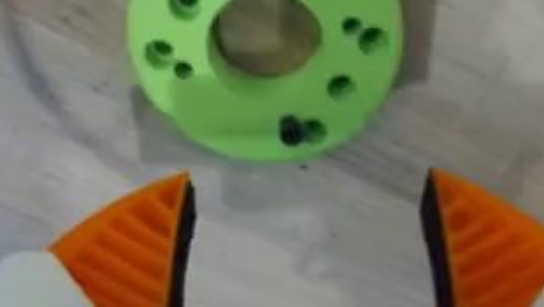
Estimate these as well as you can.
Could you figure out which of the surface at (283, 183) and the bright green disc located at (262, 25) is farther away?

The surface at (283, 183).

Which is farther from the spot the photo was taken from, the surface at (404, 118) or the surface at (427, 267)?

The surface at (427, 267).

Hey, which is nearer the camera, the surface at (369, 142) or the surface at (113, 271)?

The surface at (113, 271).

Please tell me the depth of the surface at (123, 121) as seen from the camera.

24.7 centimetres.

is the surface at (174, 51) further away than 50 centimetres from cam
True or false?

False.

